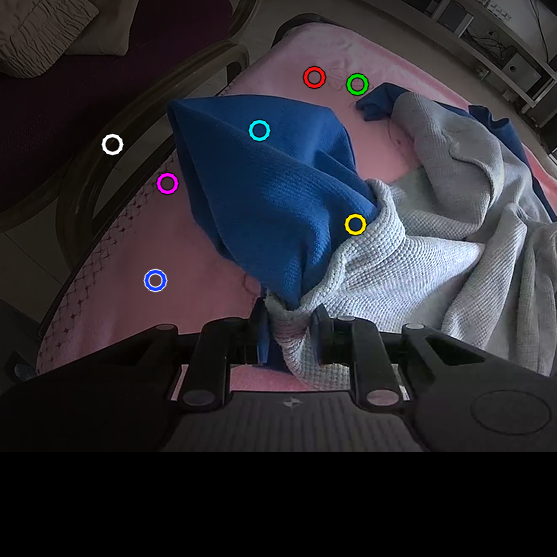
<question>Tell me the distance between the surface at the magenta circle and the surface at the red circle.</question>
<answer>0.224 meters</answer>
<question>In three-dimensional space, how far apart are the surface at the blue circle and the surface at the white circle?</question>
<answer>0.109 meters</answer>
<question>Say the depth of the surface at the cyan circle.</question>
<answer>0.178 meters</answer>
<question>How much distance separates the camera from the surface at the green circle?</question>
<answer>0.361 meters</answer>
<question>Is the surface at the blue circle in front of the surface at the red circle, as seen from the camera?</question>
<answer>yes</answer>
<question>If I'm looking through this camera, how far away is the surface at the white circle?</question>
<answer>0.208 meters</answer>
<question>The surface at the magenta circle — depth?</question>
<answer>0.223 meters</answer>
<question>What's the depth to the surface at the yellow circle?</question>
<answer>0.150 meters</answer>
